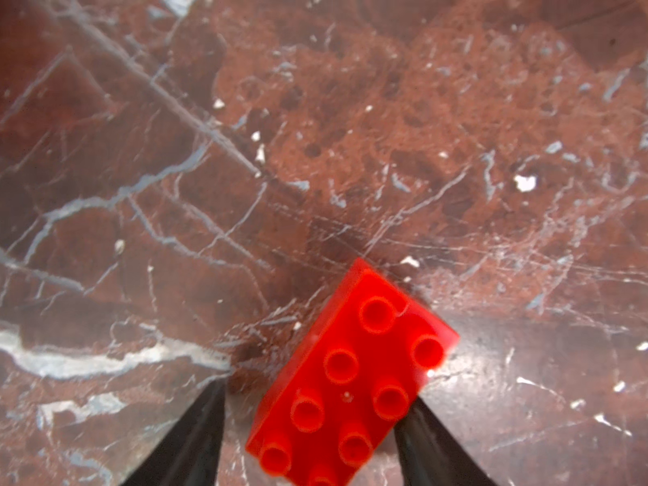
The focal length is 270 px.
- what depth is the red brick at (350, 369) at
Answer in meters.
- About 0.074 m from the camera.
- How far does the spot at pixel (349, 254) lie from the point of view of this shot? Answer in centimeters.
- About 9.3 cm from the camera.
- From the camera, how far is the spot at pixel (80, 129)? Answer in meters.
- Around 0.088 m.
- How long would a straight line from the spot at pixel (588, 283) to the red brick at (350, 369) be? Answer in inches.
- Approximately 3.3 in.
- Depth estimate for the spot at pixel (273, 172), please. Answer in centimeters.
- 9.0 cm from the camera.
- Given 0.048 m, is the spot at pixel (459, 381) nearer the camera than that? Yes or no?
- no
